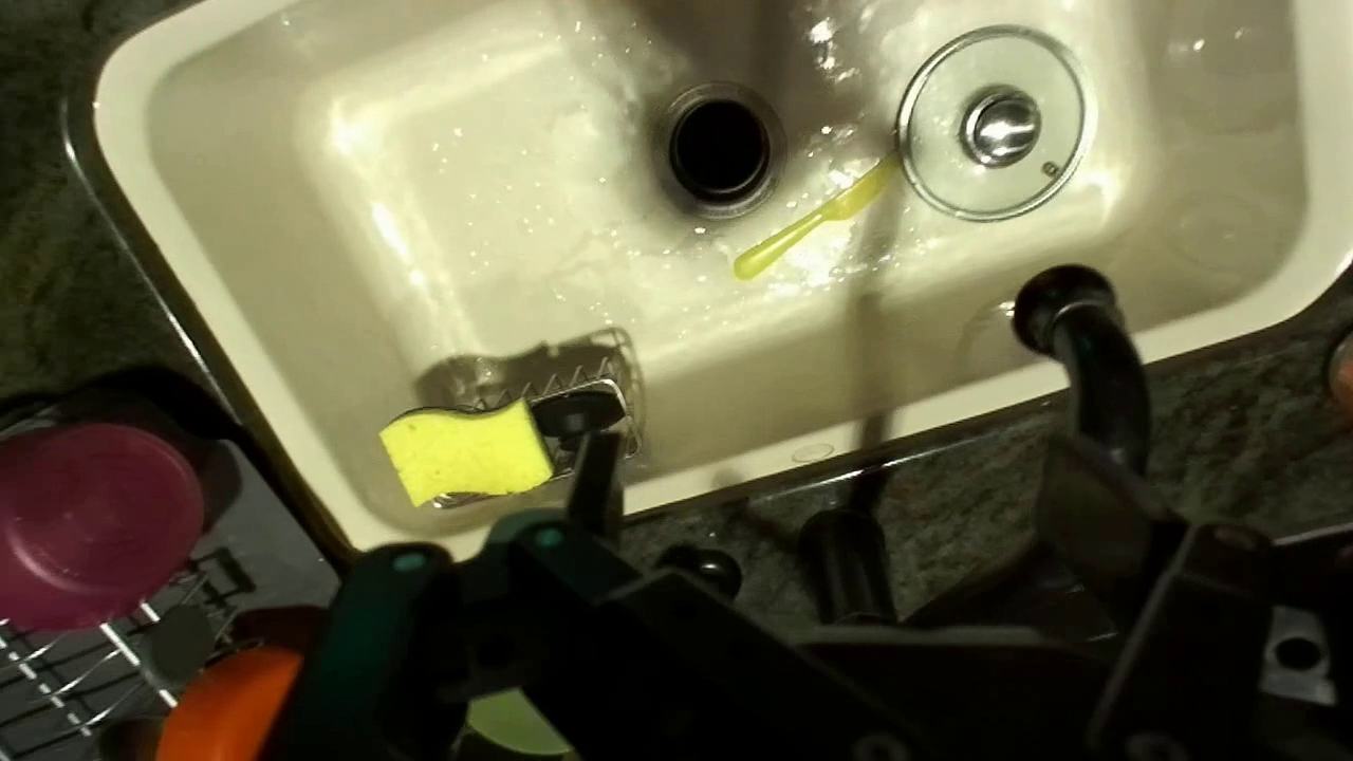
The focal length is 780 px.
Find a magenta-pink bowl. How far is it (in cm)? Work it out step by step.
Location: (95, 524)
Edge pixels: (103, 423), (103, 623)
Span in pixels = 623 - 423 = 200 px
Actual span ≈ 10.9 cm
Distance from the camera = focal length × actual span / span in pixels = 780 × 10.9 / 200 = 42.5 cm
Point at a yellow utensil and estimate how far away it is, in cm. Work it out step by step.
Location: (814, 225)
Edge pixels: (737, 276), (887, 173)
Span in pixels = √((887 - 737)² + (276 - 173)²) = 182 px
Actual span ≈ 15.4 cm
Distance from the camera = focal length × actual span / span in pixels = 780 × 15.4 / 182 = 66.0 cm
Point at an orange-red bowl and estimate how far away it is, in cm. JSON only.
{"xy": [227, 708], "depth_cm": 46.5}
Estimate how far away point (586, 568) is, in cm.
10.9
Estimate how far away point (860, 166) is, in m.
0.655
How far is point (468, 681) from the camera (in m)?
0.113
